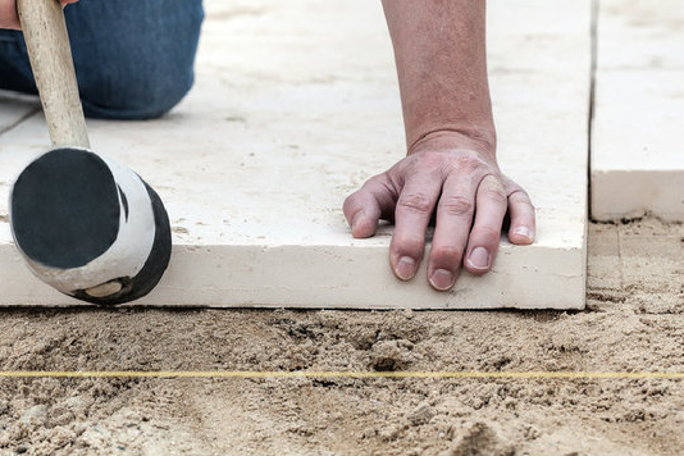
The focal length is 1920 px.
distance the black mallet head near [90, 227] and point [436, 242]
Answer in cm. 25.1 centimetres or so.
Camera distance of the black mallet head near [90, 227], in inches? Somewhere near 49.8 inches.
